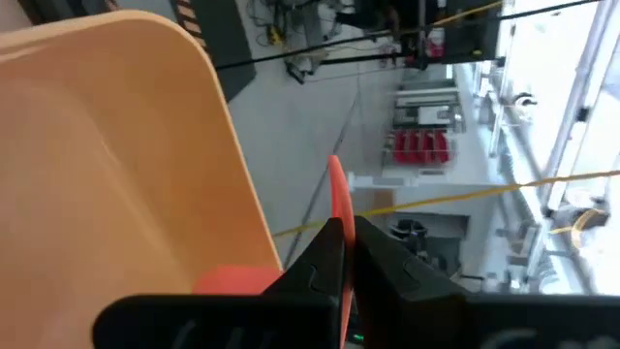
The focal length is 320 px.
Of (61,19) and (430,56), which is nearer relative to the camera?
(61,19)

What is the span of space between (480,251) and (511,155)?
1754 mm

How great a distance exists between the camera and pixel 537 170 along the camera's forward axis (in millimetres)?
4553

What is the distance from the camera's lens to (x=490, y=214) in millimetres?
5110

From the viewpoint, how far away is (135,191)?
0.166m

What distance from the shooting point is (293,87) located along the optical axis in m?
2.501

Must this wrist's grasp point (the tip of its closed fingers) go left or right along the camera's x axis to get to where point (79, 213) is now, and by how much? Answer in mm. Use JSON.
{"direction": "left", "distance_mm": 123}

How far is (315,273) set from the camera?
6.6 cm

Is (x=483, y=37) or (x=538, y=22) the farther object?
(x=538, y=22)

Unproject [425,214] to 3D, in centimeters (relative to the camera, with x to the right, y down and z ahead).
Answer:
(198.6, 65.8, 545.3)

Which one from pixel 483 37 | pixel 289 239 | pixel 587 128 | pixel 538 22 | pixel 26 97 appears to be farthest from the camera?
pixel 538 22

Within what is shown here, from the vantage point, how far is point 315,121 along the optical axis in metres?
2.990

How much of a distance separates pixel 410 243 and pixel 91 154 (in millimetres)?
3994

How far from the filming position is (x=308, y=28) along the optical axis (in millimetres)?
2461

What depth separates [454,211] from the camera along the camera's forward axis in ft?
17.454

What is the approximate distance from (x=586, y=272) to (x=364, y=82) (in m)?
3.635

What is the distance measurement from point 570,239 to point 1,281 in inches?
197.01

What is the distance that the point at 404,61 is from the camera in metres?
2.426

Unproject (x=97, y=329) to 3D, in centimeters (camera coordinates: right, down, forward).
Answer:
(-2.5, 1.8, 3.7)

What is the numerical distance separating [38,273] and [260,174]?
1907 mm

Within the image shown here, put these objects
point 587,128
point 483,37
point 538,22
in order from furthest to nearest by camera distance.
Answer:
point 538,22 > point 587,128 > point 483,37

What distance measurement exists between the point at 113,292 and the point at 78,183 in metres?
0.060

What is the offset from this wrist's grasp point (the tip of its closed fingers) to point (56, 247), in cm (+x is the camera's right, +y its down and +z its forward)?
(-12.8, 1.4, 3.4)

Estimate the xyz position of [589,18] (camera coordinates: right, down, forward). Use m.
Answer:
(3.036, -1.727, 3.403)

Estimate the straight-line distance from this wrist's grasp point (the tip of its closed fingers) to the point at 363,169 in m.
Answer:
4.822

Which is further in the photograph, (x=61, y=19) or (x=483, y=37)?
(x=483, y=37)

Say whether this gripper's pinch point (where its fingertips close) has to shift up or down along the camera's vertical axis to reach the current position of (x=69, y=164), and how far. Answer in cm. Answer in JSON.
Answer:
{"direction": "up", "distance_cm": 2.4}
